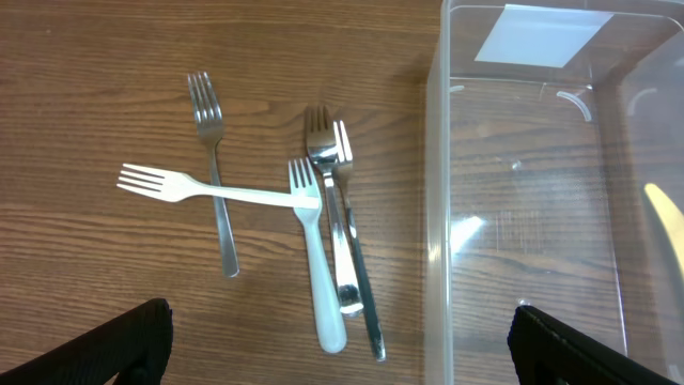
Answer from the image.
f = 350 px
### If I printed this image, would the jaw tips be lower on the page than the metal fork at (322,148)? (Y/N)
Y.

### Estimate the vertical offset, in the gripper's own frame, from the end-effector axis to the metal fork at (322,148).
2.7 cm down.

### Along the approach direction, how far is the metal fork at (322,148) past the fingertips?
About 22.3 cm.

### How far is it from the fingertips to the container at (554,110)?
About 32.7 cm.

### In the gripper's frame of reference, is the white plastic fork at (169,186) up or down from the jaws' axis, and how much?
5.6 cm down.

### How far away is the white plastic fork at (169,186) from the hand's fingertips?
About 26.2 cm.

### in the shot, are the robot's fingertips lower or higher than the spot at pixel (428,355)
Higher.

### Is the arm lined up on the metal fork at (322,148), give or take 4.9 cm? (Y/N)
Y.

